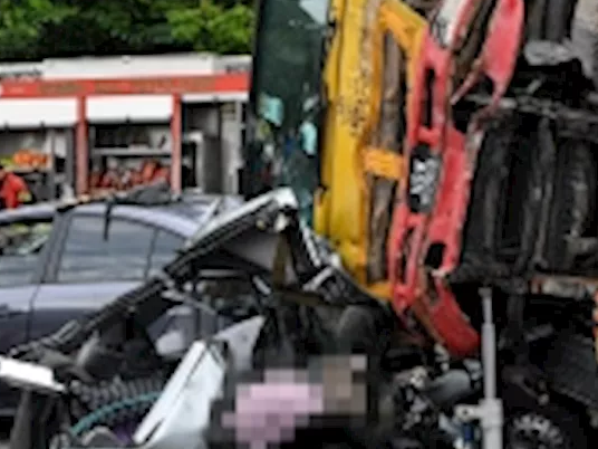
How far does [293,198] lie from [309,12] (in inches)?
54.5

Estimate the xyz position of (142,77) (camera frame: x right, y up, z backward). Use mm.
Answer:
(-1824, 1722, -17162)

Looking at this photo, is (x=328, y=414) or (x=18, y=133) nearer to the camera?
(x=328, y=414)

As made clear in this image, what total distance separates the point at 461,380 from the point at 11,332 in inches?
109

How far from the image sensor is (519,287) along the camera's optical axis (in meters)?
6.58

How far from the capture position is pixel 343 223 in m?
7.00

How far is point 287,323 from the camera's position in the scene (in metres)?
6.40

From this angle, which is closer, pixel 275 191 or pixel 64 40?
pixel 275 191

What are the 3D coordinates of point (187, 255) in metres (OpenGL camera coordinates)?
(-0.48, -0.14, -6.39)

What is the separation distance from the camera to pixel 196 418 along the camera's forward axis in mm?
6066

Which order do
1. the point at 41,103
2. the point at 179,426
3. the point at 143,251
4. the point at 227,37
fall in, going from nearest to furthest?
the point at 179,426 → the point at 143,251 → the point at 41,103 → the point at 227,37

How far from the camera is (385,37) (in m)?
6.83

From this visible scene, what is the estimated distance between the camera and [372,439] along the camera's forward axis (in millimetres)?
6547

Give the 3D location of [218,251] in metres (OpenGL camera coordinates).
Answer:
(-0.35, -0.12, -6.31)

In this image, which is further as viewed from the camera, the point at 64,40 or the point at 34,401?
the point at 64,40

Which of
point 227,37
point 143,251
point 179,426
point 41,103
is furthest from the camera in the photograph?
point 227,37

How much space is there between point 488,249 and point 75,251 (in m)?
2.85

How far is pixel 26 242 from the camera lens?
8.66 m

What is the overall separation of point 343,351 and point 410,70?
133cm

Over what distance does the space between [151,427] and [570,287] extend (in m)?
2.03

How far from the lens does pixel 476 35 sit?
638cm

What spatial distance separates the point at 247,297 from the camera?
6.55 metres

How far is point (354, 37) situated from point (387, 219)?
93 cm
